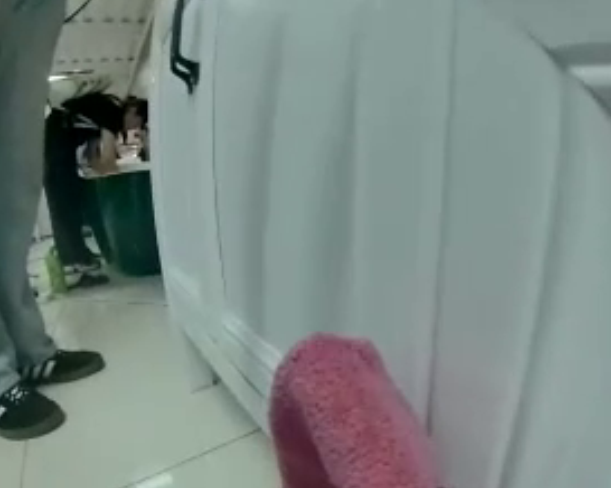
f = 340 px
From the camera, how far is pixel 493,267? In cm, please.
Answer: 8.2 centimetres.
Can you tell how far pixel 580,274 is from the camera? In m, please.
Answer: It's 0.061 metres away.
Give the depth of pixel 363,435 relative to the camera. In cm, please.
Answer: 8.3 centimetres or so.
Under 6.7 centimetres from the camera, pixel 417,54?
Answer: No
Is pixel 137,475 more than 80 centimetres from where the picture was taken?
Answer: No
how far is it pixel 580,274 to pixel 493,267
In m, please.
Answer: ~0.024 metres
